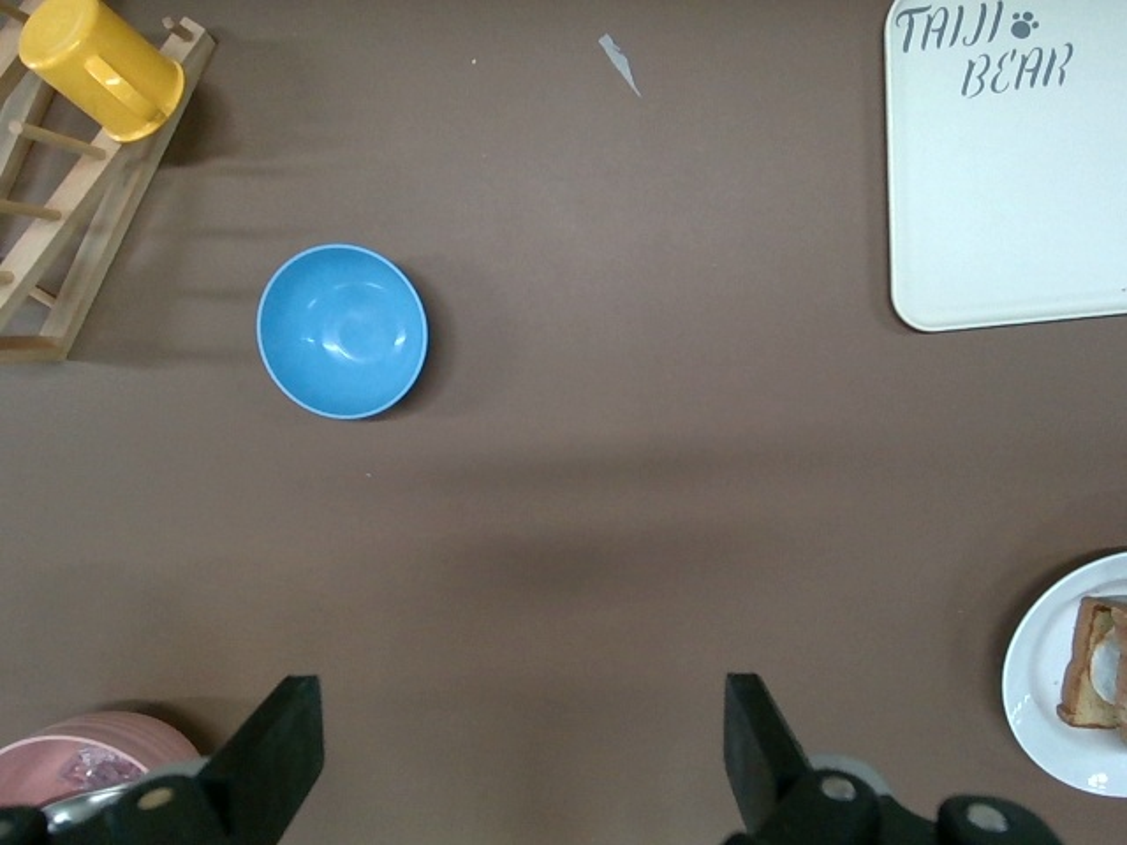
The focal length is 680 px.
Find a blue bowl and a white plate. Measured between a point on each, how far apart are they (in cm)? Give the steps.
Blue bowl: at (342, 317), depth: about 56.2 cm
White plate: at (1085, 757), depth: about 58.1 cm
Difference in the image plane: about 73.2 cm
Depth difference = 58.1 - 56.2 = 1.9 cm
Total distance = sqrt(difference in the image plane^2 + depth difference^2) = sqrt(73.2^2 + 1.9^2) = 73.2 cm
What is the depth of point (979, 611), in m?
0.586
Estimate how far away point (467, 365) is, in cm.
57.5
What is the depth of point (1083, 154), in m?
0.526
